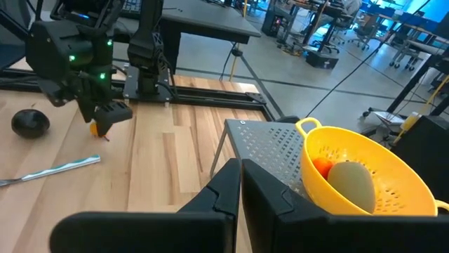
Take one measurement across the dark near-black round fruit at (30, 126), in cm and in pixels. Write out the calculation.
True size: about 5.6 cm
Edges: (30, 109), (30, 138)
Apparent size = 138 - 109 = 29 px
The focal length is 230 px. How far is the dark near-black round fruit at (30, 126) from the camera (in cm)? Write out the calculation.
Distance = focal length * true size / apparent size = 230 * 5.6 / 29 = 44.4 cm
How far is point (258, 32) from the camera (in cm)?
100.6
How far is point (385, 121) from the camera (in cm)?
266.5
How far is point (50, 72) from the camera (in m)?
0.32
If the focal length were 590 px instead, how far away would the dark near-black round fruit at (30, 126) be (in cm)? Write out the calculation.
Distance = focal length * true size / apparent size = 590 * 5.6 / 29 = 113.9 cm
